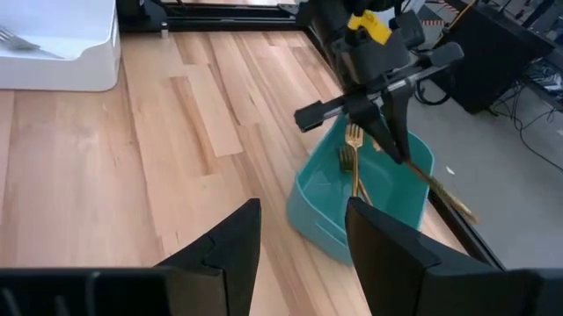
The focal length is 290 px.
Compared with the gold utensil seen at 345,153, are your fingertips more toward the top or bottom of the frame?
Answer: Bottom.
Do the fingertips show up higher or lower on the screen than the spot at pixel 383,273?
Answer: Higher.
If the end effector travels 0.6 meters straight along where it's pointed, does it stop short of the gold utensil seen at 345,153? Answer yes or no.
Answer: No.
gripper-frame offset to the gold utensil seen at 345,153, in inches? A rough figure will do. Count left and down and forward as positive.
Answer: (-3, 3, 12)
